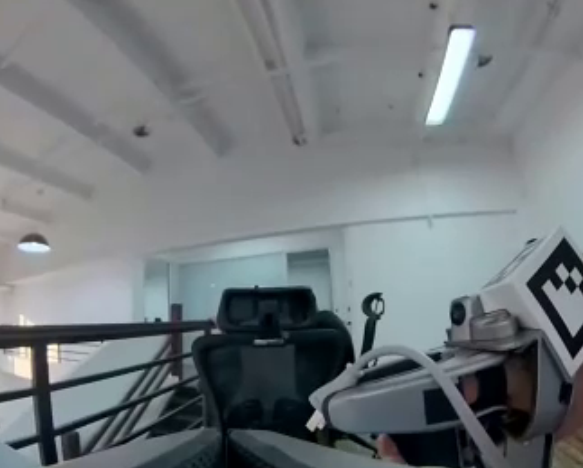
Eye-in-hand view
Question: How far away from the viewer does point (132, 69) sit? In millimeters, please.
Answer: 2461 mm

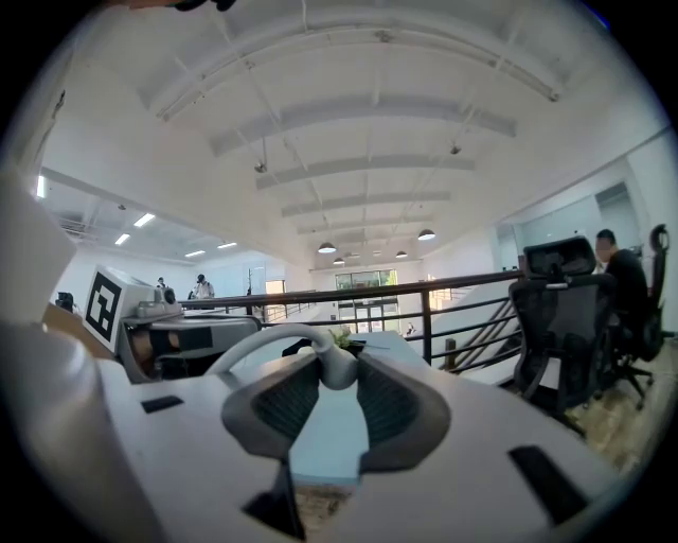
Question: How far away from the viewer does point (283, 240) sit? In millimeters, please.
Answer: 5445 mm

